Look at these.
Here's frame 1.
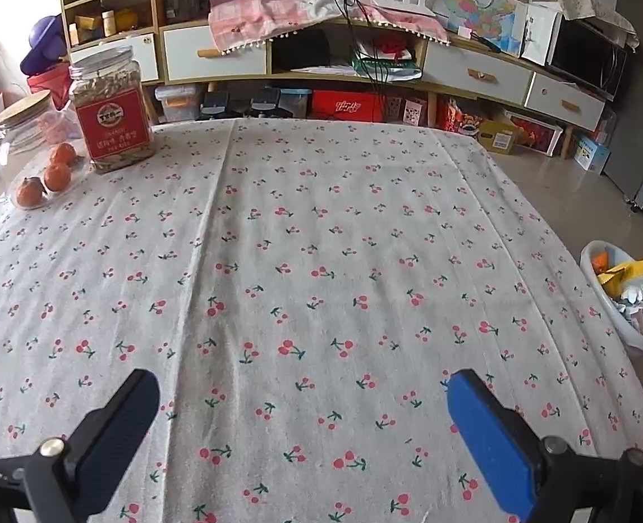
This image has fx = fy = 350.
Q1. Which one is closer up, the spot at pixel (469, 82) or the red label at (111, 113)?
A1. The red label at (111, 113) is closer to the camera.

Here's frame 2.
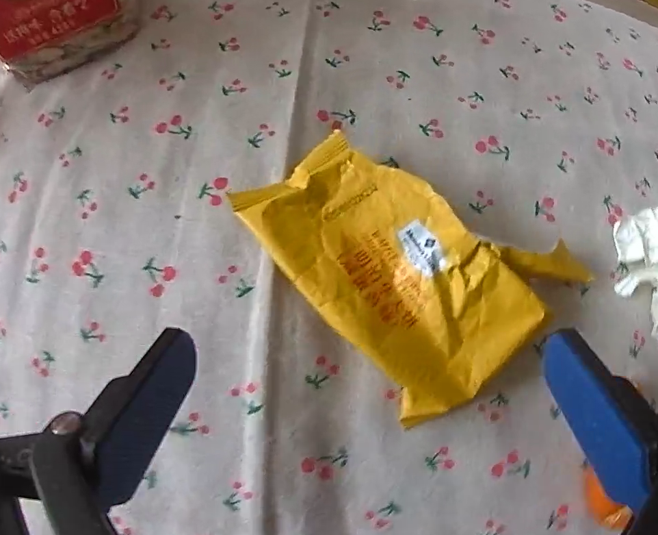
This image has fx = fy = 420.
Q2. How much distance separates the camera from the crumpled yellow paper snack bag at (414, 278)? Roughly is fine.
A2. It's 16 cm away.

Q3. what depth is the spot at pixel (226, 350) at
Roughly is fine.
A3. Maybe 16 cm.

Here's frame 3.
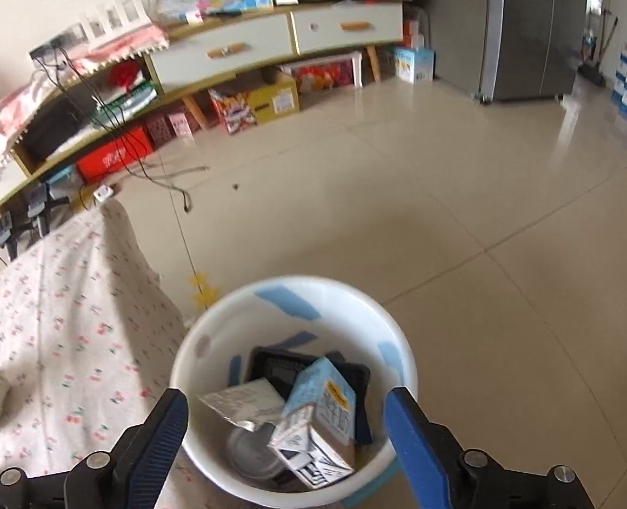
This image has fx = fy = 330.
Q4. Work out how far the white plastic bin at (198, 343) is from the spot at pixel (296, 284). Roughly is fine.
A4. The distance is about 10 cm.

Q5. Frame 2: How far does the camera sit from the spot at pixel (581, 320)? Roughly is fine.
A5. About 17 cm.

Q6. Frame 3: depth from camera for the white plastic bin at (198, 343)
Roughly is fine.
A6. Estimated at 26 cm.

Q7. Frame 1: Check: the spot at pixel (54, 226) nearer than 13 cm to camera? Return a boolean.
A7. False

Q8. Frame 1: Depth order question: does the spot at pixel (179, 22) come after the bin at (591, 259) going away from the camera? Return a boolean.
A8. True

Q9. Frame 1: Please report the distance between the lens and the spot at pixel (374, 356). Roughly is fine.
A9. I'd estimate 23 cm.

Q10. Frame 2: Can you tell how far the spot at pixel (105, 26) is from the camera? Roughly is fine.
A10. Approximately 18 cm.

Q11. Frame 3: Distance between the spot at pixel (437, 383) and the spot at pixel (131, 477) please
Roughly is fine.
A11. 55 cm or so.

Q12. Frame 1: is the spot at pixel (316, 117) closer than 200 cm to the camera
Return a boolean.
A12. True

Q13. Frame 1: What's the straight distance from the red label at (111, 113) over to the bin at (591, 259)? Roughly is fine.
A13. Around 62 cm, point to point.

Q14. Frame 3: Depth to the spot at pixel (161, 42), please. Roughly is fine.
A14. 79 cm from the camera.

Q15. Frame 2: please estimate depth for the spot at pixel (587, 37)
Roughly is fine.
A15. I'd estimate 22 cm.

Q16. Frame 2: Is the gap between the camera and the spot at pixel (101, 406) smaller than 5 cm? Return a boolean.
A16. False

